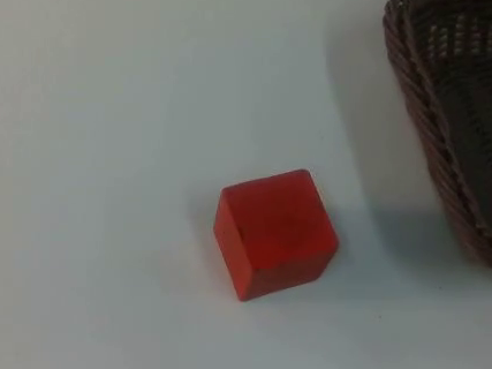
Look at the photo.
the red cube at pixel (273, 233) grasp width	6.2 centimeters
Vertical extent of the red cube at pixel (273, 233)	4.9 centimeters
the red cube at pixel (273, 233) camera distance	35.9 centimeters
